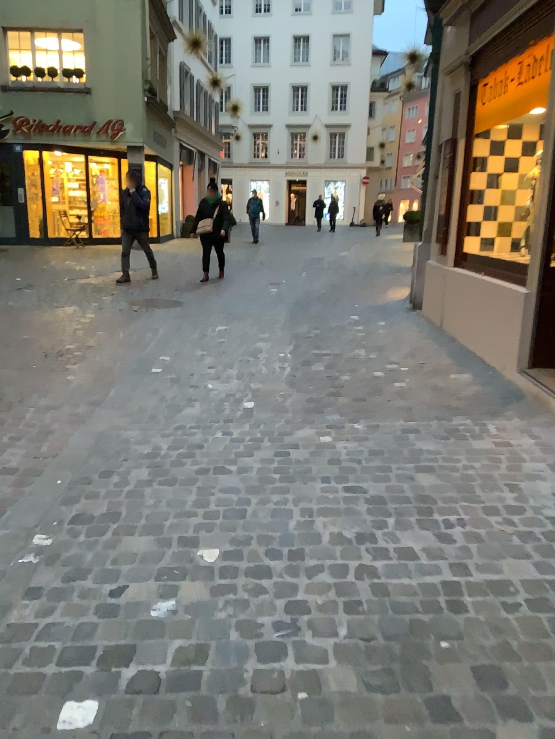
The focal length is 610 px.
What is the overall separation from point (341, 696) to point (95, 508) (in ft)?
4.55

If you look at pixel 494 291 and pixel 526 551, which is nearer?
pixel 526 551

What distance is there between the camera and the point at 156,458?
311 cm

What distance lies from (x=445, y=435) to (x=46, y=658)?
7.51ft

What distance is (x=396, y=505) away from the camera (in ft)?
8.58

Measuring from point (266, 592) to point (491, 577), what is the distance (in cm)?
78

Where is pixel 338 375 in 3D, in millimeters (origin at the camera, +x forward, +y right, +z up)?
(4508, 454, -102)

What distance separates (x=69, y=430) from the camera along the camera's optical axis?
3.46 m

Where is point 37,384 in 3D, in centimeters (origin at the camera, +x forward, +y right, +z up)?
(421, -164, -15)

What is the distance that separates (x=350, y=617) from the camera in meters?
1.92

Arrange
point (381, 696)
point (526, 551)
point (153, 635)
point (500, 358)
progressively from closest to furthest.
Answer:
1. point (381, 696)
2. point (153, 635)
3. point (526, 551)
4. point (500, 358)

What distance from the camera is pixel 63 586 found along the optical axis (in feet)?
6.89

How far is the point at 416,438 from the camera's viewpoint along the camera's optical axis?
333 cm

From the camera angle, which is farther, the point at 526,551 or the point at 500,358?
the point at 500,358

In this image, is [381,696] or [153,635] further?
[153,635]

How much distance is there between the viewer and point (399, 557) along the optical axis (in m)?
2.24

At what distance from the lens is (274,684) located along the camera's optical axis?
1.67 meters

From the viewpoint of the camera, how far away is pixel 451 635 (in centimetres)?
185

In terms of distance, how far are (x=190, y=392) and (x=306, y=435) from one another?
3.47ft

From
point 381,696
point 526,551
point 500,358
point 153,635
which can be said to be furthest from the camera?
point 500,358

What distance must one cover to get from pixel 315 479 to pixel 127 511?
2.82 feet

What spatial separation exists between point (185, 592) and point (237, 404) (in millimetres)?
1918

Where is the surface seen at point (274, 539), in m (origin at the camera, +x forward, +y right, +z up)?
(2.37, -0.01, -0.69)
